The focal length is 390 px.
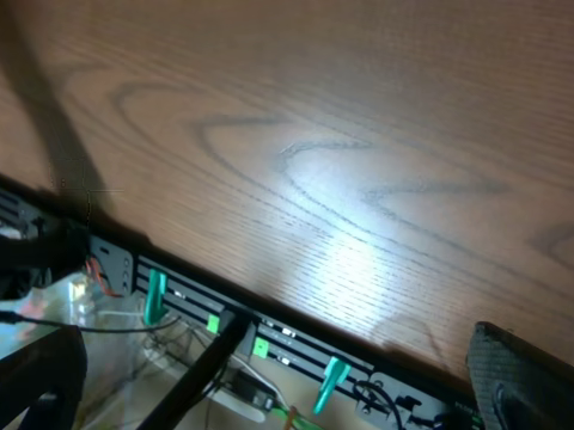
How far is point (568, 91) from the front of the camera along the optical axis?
28.2cm

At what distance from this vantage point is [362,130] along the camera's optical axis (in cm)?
34.3

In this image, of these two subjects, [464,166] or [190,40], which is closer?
[464,166]

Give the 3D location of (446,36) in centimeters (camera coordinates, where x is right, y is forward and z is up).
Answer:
(12.2, 29.7, 13.6)

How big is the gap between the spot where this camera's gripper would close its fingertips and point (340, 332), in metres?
0.345

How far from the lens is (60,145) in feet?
1.603

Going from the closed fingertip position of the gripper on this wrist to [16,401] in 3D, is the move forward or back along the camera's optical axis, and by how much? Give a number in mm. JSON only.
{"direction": "back", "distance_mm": 26}

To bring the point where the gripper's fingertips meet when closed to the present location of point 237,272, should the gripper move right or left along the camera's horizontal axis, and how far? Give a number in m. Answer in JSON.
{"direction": "left", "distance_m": 0.054}

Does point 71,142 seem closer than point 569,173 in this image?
No

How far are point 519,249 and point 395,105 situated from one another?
158mm

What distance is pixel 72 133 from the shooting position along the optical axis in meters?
0.474

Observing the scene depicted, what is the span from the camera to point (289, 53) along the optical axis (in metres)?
0.345

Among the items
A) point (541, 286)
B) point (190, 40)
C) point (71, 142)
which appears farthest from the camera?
point (71, 142)

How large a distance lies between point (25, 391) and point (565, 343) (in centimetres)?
40.0

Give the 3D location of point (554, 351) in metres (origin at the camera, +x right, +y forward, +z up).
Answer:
(0.233, 0.344, -0.119)

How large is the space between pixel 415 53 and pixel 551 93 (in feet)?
0.334

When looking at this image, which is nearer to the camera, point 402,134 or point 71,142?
point 402,134

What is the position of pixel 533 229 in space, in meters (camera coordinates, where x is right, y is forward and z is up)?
(0.200, 0.319, -0.012)

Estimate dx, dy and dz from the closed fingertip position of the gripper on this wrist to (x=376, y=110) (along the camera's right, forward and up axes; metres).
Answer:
(0.079, 0.239, 0.124)

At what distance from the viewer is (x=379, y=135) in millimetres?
340

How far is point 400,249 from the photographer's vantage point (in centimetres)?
36.7

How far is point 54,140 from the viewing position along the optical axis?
49.1 cm

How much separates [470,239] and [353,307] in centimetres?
13.4

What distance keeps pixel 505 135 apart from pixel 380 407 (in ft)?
0.951

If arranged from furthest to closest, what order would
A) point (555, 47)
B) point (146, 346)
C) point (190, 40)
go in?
1. point (146, 346)
2. point (190, 40)
3. point (555, 47)

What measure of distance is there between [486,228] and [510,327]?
0.097 m

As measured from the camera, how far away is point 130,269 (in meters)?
0.471
